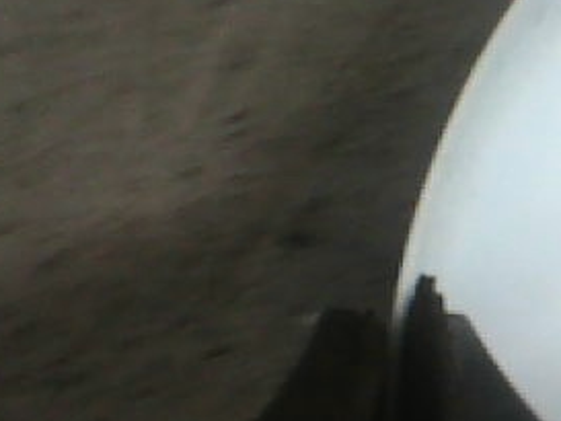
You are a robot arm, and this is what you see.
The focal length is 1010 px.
From the camera's point of view, is the spot at (280, 401) or the spot at (504, 60) farther away? Answer in JSON.
=> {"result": "spot at (504, 60)"}
For this image, determine the depth of the spot at (305, 181). Give it in cm. Answer in JSON.
=> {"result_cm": 19.0}
How far from the camera would you say the spot at (500, 91) is (cm)? Answer in JSON.
=> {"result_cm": 16.1}
